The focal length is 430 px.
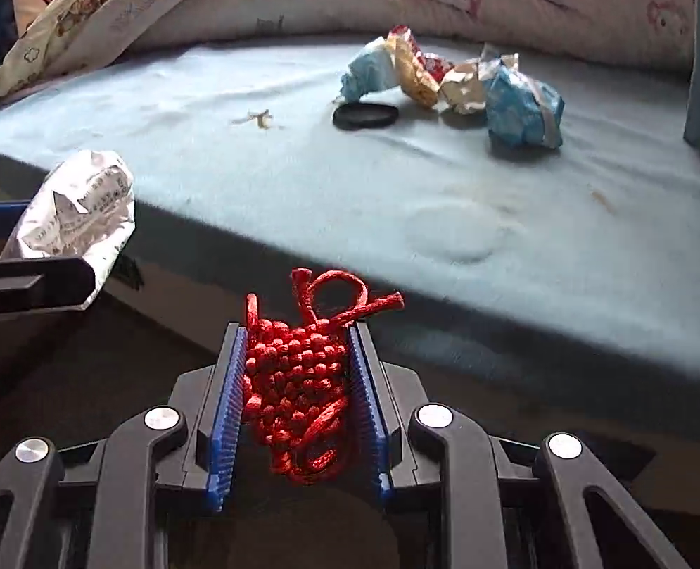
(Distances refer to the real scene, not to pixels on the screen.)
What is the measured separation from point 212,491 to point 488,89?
0.32 meters

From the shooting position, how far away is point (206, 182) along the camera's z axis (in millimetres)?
279

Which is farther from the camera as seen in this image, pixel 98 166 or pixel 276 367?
pixel 98 166

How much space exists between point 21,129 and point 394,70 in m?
0.45

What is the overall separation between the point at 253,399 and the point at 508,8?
2.064ft

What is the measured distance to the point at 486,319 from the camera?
0.19 m

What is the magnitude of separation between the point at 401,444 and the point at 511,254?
0.547ft

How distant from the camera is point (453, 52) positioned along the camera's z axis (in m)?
0.52

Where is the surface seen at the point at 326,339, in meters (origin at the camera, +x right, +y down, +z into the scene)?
(-0.006, 0.015, 0.120)

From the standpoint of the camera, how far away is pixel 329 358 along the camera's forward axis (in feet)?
0.39

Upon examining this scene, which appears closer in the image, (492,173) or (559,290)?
(559,290)

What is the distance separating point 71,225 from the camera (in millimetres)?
149

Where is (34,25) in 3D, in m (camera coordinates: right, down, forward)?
(-0.490, -0.399, 0.458)

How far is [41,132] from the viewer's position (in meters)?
0.38

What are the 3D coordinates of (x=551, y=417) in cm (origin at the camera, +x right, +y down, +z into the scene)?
(10.0, 6.7, 19.1)

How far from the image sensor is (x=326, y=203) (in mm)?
257

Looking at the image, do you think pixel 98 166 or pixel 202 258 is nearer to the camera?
pixel 98 166

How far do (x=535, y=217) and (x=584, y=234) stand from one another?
33 millimetres

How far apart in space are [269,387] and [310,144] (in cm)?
24.4

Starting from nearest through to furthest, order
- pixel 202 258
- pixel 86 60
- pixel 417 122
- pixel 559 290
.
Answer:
1. pixel 559 290
2. pixel 202 258
3. pixel 417 122
4. pixel 86 60

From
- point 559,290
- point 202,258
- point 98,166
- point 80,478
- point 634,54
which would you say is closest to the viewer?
point 80,478

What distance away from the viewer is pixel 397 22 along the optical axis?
57.5cm

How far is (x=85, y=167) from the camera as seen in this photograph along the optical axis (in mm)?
164
